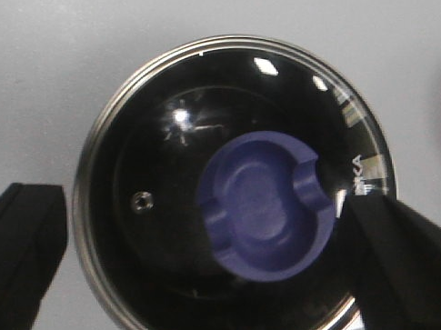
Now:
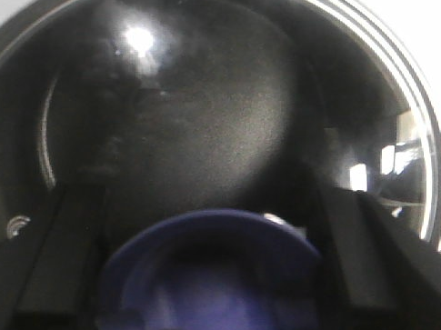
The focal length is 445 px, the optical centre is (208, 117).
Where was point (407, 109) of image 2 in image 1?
[367, 137]
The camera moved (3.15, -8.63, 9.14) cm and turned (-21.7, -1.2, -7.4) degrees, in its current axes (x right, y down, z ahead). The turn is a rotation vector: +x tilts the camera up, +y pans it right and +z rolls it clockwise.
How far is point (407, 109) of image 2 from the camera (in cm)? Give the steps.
Same point in image 1: (367, 137)
Lens distortion: small
With the camera's turn undone = (367, 137) rotated by (21.7, 1.2, 7.4) degrees = (393, -14)
Parallax in y = -14 - 109 = -123 px
Pixels from centre = -14 - 117 = -131 px
Depth = (focal length * move down - pixels from centre * move ahead) / parallax = (445 * (-8.63) - (-131) * 9.14) / (-123) = (-3840.35 - (-1197.34)) / (-123) = -2643.01 / (-123) = 21.5 cm
